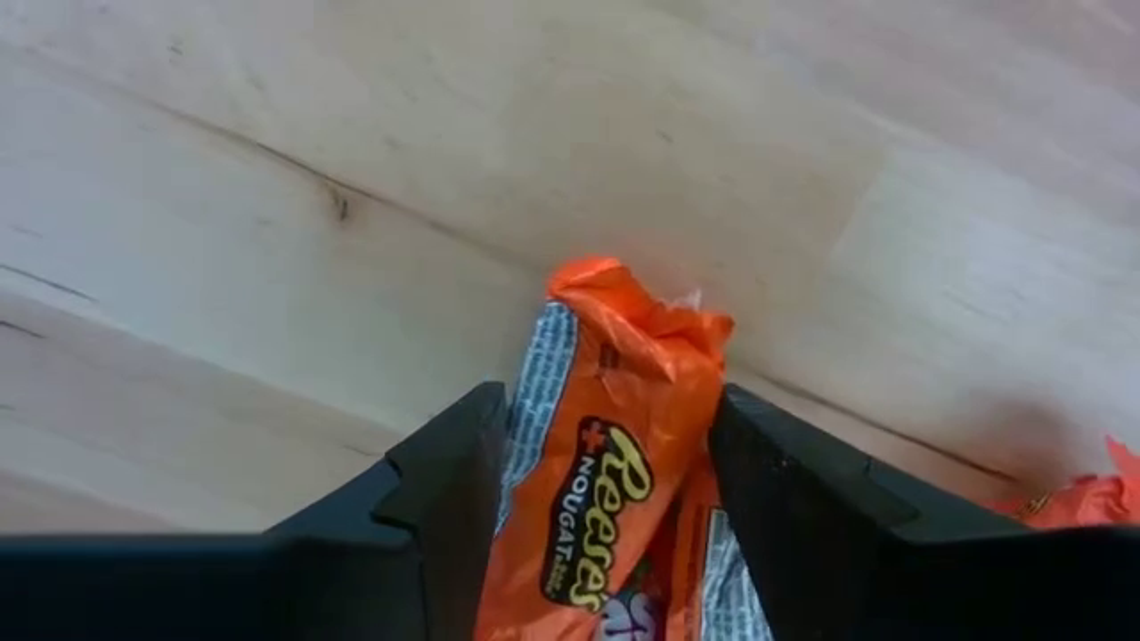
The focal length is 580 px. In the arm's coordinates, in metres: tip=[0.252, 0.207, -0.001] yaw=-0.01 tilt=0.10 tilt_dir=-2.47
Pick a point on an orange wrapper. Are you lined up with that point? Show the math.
Orange wrapper: at (624, 367)
Going straight down, the gripper lands at: (622, 414)
Offset right in the picture ≈ 0.000 m
Offset up in the picture ≈ 0.015 m
Picture right, in the arm's axes = (cos(yaw), sin(yaw)) = (cos(-0.01), sin(-0.01)) = (1.000, -0.010)
Picture up, in the arm's axes = (-sin(yaw), cos(yaw)) = (0.010, 1.000)
Move = offset right * picture right + offset up * picture up = 0.000 * (1.000, -0.010) + 0.015 * (0.010, 1.000) = (0.000, 0.015) m
New position = tip + move = (0.252, 0.207) + (0.000, 0.015) = (0.252, 0.222) m
Length of the move = sqrt(0.000^2 + 0.015^2) = 0.015 m
Lined up (within 0.02 m)? 0.015 < 0.02, so yes
